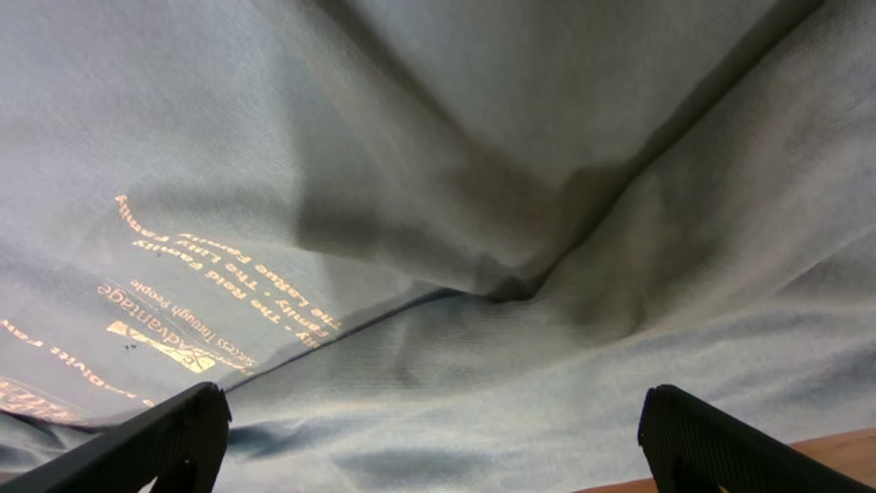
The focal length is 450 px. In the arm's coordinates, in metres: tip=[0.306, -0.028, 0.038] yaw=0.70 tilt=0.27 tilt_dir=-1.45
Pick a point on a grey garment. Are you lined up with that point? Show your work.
Grey garment: at (549, 185)
Spot straight below the gripper: (455, 285)
Error right in the image ≈ 0.022 m
Error up in the image ≈ 0.030 m
Image right, in the arm's axes = (cos(yaw), sin(yaw)) = (cos(0.70), sin(0.70)) = (0.765, 0.644)
Image up, in the arm's axes = (-sin(yaw), cos(yaw)) = (-0.644, 0.765)
Move = error right * image right + error up * image up = 0.022 * (0.765, 0.644) + 0.030 * (-0.644, 0.765) = (-0.002, 0.037) m
Goal = tip + move = (0.306, -0.028) + (-0.002, 0.037) = (0.304, 0.009) m
Distance to move = sqrt((-0.002)^2 + 0.037^2) = 0.037 m
Lined up (within 0.02 m)? 0.037 >= 0.02, so no
